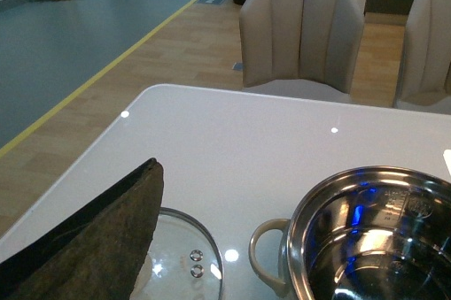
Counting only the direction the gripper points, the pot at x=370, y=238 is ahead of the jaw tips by 20 cm.
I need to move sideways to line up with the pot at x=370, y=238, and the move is 10 cm right.
